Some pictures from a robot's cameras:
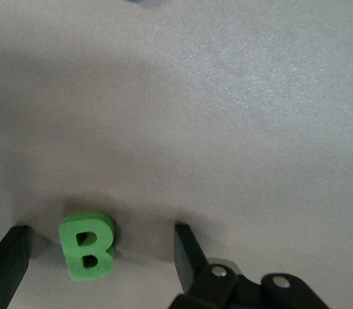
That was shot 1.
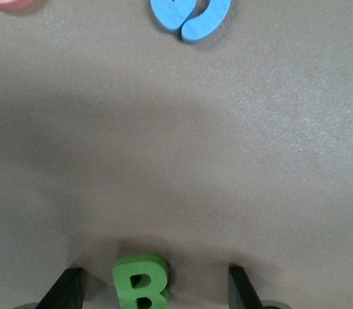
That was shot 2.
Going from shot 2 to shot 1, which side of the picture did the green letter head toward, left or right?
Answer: left
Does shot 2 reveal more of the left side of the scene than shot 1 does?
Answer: yes
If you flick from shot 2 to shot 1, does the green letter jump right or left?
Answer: left
